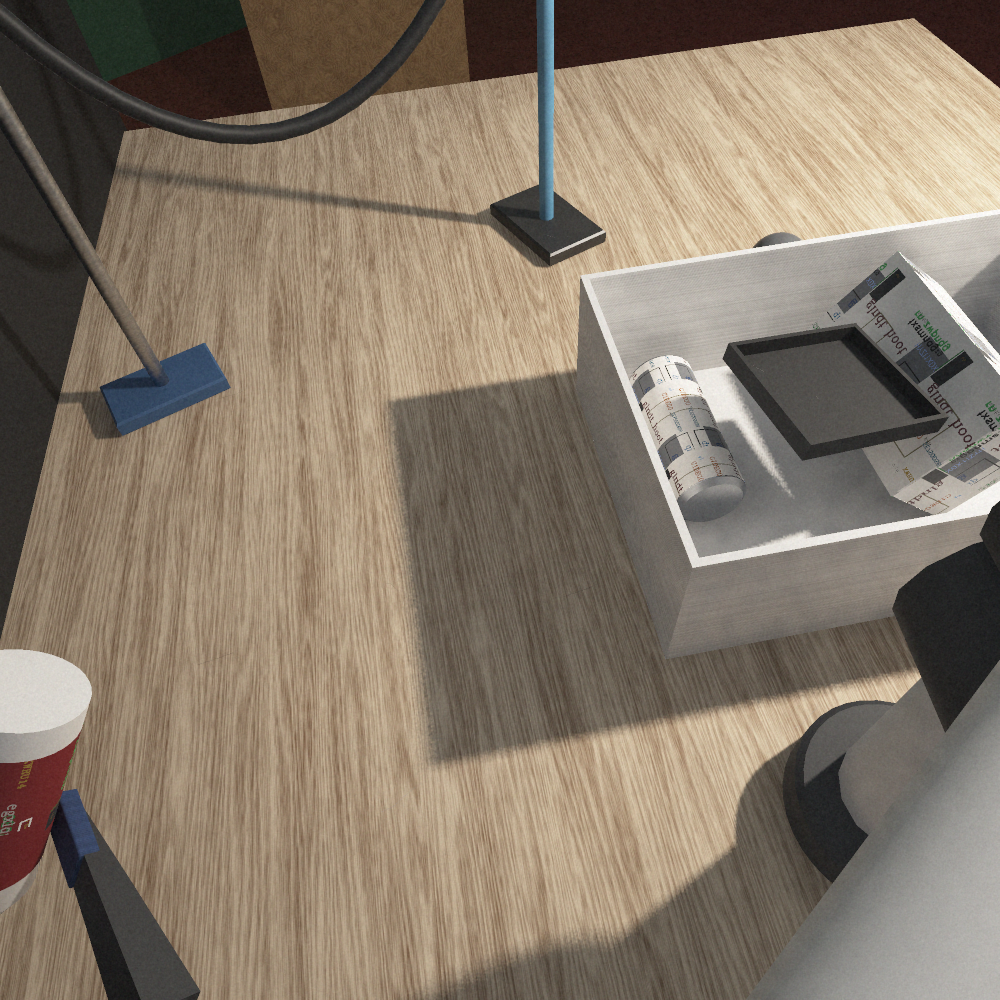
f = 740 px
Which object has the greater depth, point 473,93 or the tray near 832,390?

point 473,93

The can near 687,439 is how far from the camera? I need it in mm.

543 millimetres

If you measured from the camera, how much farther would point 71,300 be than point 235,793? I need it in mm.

277 millimetres

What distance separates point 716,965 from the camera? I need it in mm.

398 millimetres

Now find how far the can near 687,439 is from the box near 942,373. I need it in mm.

173 millimetres

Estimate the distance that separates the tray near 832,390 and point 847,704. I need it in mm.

211 millimetres

